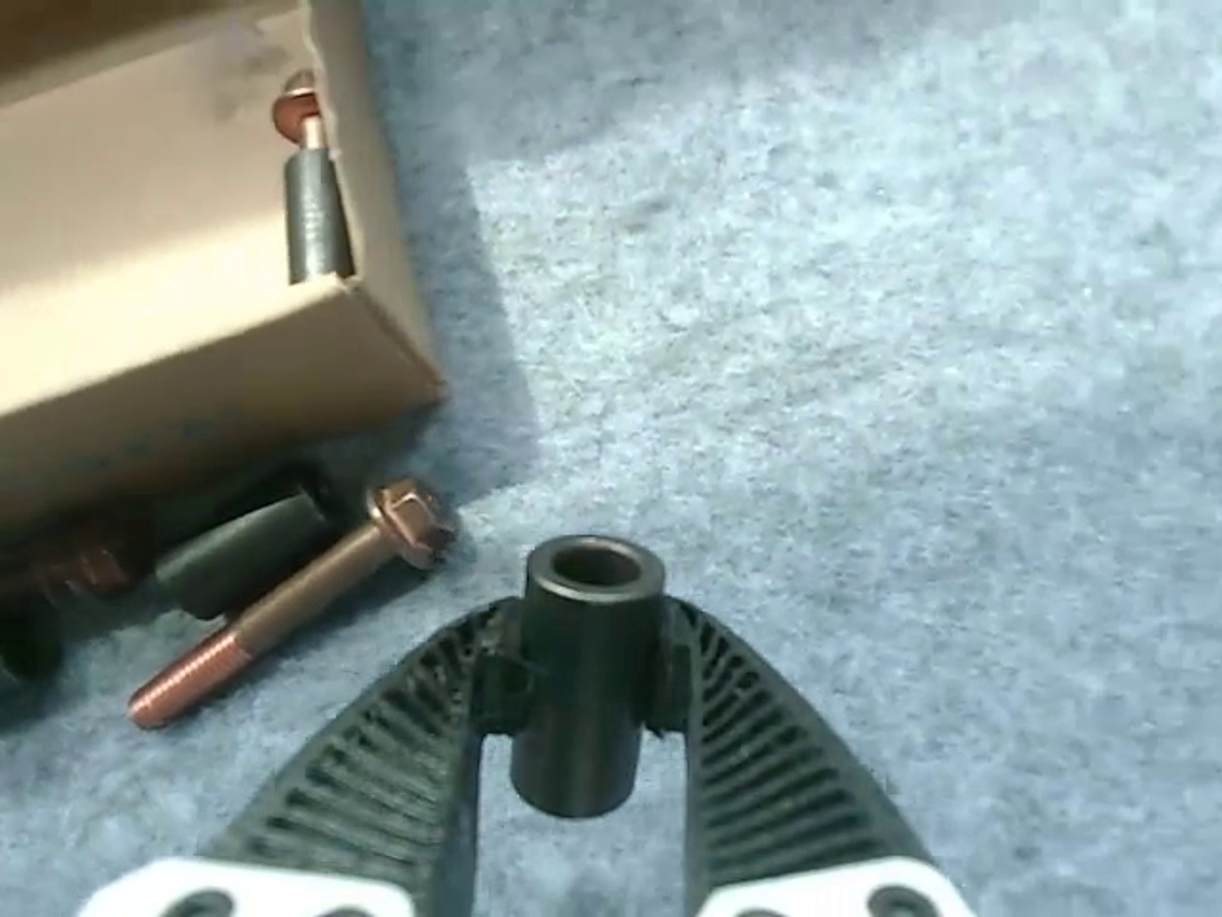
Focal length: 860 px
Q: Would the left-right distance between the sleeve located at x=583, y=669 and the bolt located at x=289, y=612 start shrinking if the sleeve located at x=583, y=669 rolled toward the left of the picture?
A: yes
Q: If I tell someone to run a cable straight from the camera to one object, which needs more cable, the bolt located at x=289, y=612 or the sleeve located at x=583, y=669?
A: the bolt
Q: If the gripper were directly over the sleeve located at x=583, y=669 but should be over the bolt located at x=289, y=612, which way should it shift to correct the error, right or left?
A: left
